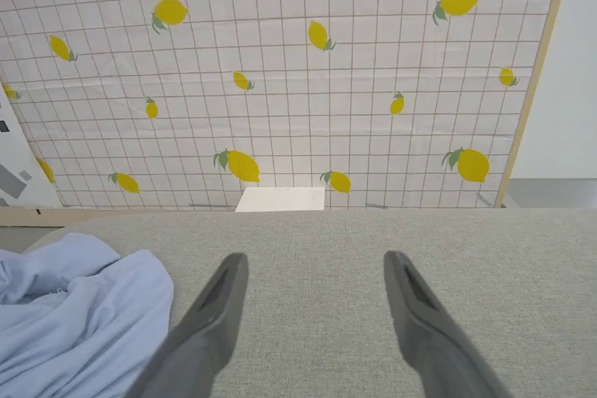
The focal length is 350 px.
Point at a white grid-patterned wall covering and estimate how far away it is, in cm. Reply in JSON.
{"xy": [311, 123], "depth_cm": 86.2}
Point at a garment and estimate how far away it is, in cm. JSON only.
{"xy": [8, 348], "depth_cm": 19.9}
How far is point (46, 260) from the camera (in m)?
0.303
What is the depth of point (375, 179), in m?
0.934
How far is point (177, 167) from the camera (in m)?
0.959
